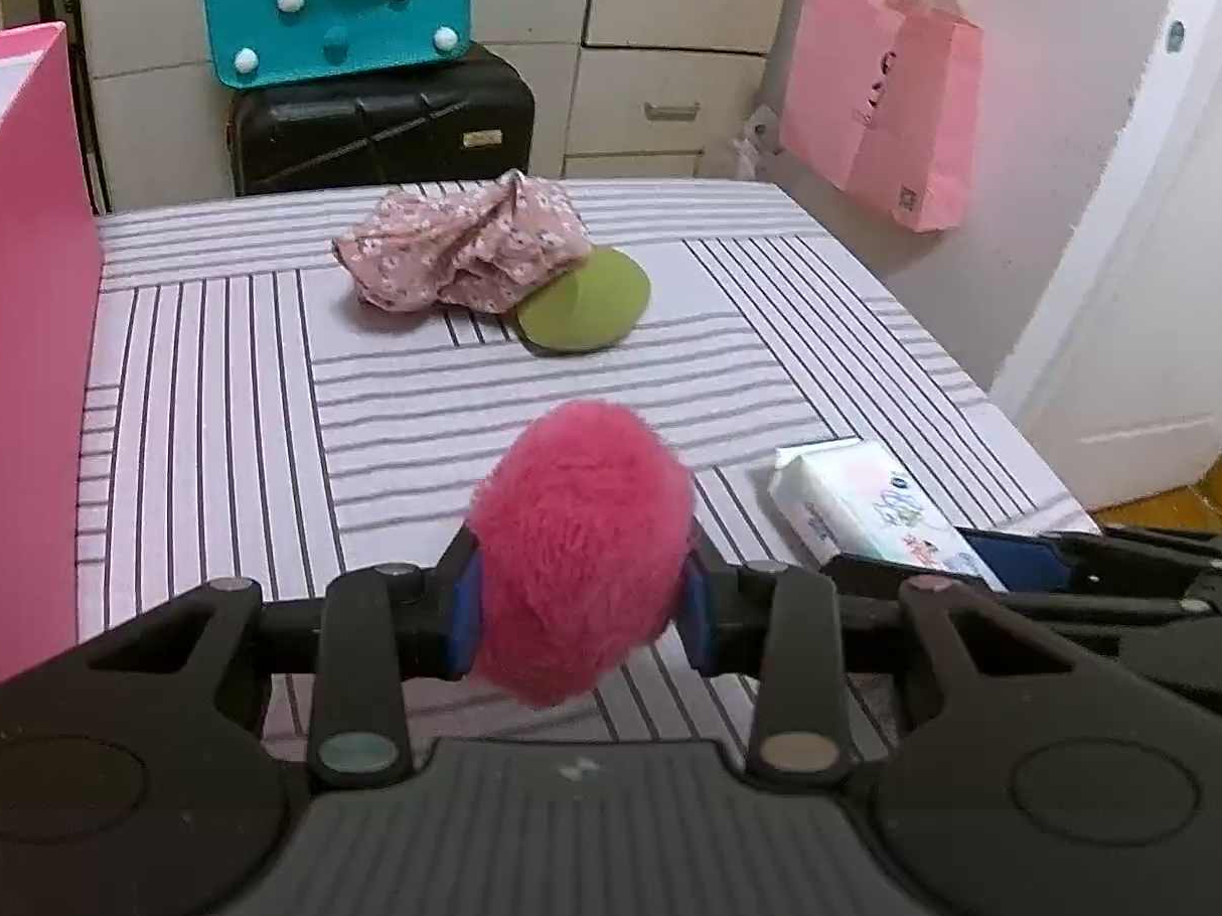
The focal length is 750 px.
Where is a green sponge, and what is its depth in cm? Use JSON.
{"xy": [584, 312], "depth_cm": 27.5}
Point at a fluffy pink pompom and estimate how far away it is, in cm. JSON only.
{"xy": [582, 544], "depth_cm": 12.9}
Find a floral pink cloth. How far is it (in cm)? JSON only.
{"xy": [464, 241], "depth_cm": 25.0}
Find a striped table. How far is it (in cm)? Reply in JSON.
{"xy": [213, 383], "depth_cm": 24.7}
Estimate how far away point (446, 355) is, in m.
0.28
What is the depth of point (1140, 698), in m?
0.06
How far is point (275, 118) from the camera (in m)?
0.74
